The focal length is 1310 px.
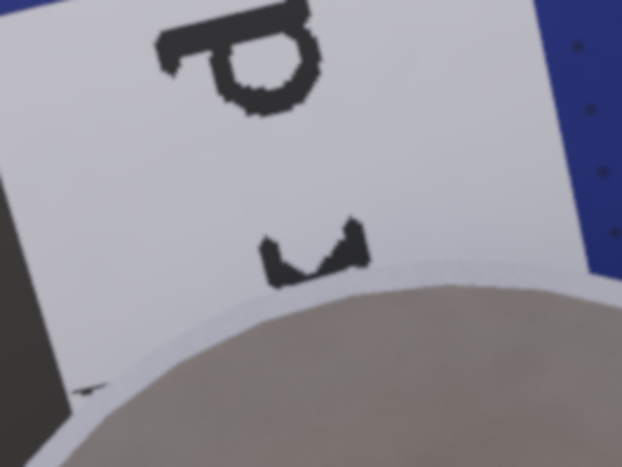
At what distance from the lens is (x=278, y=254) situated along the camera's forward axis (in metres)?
0.195

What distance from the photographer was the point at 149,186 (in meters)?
0.195

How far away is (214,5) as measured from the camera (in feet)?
0.621

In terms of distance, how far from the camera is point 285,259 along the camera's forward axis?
7.70 inches

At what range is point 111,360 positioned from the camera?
200mm
